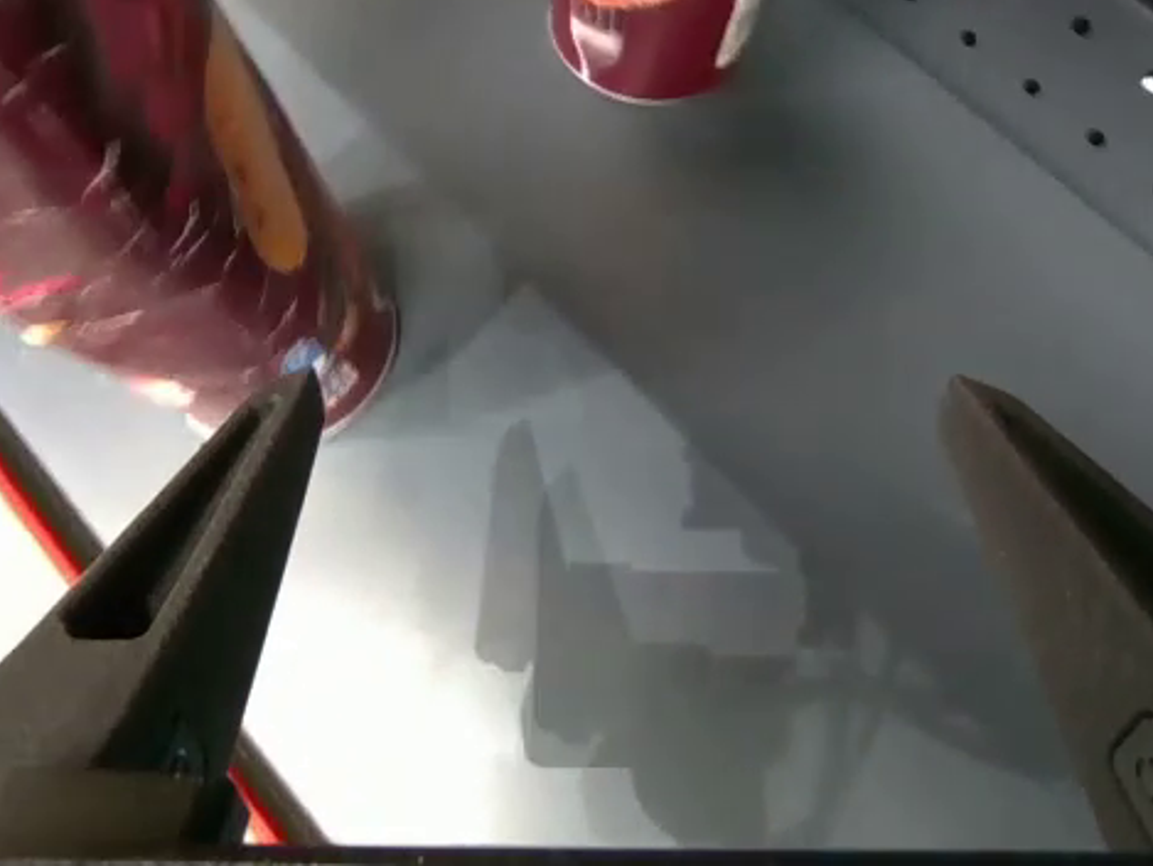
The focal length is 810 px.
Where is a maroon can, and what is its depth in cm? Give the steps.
Position in the image: (650, 33)
Endpoints: (554, 41), (746, 41)
Span in pixels = 746 - 554 = 192 px
Actual span ≈ 6.0 cm
Distance = focal length * actual span / span in pixels = 810 * 6.0 / 192 = 25.3 cm
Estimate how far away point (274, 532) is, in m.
0.11
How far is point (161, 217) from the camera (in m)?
0.13
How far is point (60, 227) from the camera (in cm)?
12.3
